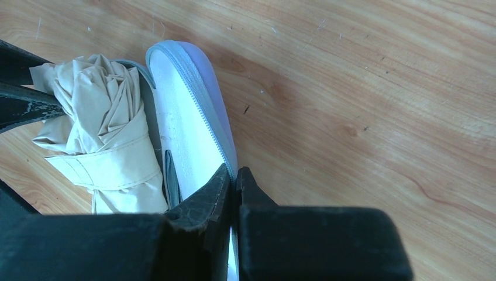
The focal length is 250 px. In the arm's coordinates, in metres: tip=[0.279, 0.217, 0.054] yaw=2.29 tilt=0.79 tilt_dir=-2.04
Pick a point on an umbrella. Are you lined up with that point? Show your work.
Umbrella: pixel (107, 163)
Spot straight below the gripper: (256, 155)
Offset right in the picture: about -0.083 m
Offset up in the picture: about 0.001 m
Picture right, in the arm's axes = (cos(yaw), sin(yaw)) = (cos(2.29), sin(2.29)) = (-0.659, 0.752)
Picture up, in the arm's axes = (-sin(yaw), cos(yaw)) = (-0.752, -0.659)
Move = offset right * picture right + offset up * picture up = -0.083 * (-0.659, 0.752) + 0.001 * (-0.752, -0.659) = (0.054, -0.063) m
Goal = tip + move = (0.279, 0.217) + (0.054, -0.063) = (0.333, 0.154) m
Distance to move = sqrt(0.054^2 + (-0.063)^2) = 0.083 m
Lined up (within 0.02 m)? 0.083 >= 0.02, so no
